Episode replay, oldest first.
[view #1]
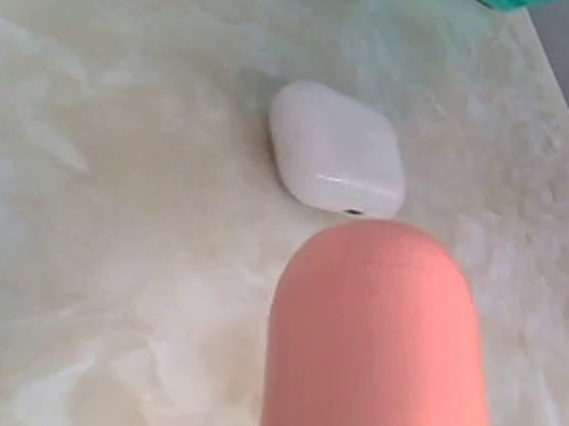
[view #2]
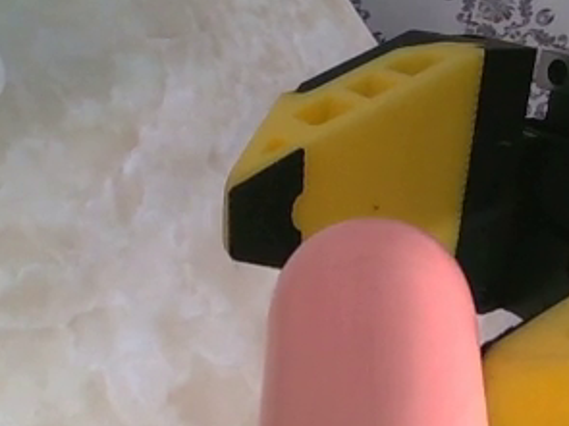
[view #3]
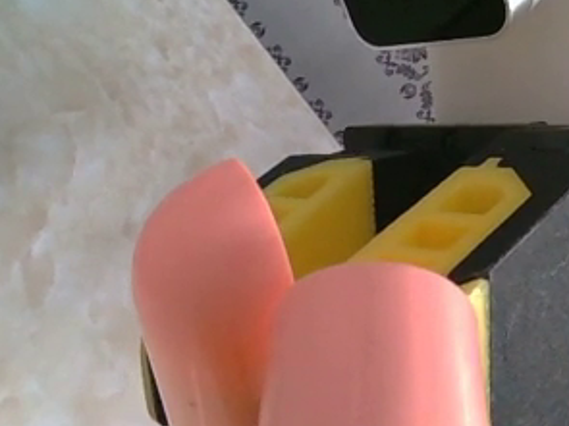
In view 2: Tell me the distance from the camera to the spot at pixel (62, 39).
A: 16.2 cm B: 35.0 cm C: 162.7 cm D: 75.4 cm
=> B
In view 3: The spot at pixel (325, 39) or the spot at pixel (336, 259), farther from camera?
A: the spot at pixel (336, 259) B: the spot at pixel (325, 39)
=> B
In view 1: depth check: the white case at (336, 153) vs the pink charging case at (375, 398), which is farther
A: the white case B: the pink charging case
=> A
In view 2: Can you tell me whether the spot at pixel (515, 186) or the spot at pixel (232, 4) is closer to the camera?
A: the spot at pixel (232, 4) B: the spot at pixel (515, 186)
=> B
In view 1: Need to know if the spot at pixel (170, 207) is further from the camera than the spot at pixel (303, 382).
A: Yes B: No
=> A
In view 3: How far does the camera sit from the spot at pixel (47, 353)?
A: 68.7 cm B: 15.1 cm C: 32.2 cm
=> C
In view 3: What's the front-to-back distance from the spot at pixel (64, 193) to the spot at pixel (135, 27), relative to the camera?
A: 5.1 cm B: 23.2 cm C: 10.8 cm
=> C
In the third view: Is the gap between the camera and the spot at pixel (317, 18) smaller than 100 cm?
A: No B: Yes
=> B
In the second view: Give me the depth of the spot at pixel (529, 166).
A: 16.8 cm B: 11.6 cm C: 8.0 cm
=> A
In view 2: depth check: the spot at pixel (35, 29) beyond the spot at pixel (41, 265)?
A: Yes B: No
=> A
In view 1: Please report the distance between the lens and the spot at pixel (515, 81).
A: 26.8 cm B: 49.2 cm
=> B
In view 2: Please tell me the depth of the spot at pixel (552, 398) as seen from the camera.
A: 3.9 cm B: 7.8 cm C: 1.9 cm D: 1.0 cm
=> B
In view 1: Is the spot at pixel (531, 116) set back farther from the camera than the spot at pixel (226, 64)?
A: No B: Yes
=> B
